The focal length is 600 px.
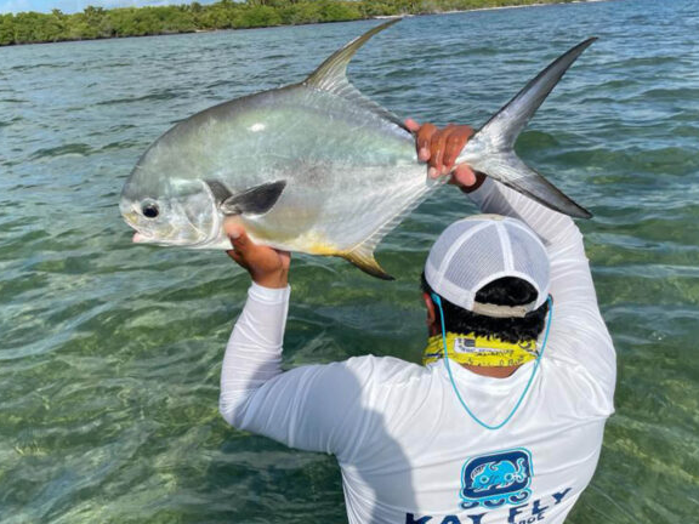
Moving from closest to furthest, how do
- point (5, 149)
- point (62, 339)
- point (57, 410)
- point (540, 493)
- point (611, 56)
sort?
point (540, 493)
point (57, 410)
point (62, 339)
point (5, 149)
point (611, 56)

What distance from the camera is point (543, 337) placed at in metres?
1.84

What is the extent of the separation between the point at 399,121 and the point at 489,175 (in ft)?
1.32

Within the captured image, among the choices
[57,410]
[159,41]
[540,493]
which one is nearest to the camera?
[540,493]

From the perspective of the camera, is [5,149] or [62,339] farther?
[5,149]

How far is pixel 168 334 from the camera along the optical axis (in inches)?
168

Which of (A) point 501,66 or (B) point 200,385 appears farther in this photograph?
(A) point 501,66

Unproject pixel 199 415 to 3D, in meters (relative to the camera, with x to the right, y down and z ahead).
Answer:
(-0.87, 0.89, 3.44)

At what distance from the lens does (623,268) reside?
15.1 feet

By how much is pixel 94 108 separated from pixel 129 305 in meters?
11.5

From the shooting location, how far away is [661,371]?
11.6 ft

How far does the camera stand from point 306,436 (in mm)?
1779

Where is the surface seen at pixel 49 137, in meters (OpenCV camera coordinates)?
(-5.62, -2.33, 11.08)

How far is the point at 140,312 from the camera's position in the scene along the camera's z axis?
14.9 feet

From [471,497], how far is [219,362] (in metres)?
2.52

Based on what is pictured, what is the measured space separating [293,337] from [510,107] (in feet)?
8.20

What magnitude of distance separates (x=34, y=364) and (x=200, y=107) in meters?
10.2

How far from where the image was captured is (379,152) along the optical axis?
222cm

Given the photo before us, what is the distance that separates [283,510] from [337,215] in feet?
4.94

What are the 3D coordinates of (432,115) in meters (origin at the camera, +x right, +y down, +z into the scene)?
(1.40, -2.46, 10.03)

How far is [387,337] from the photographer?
4022 millimetres

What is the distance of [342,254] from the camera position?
90.0 inches

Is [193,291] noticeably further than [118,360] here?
Yes
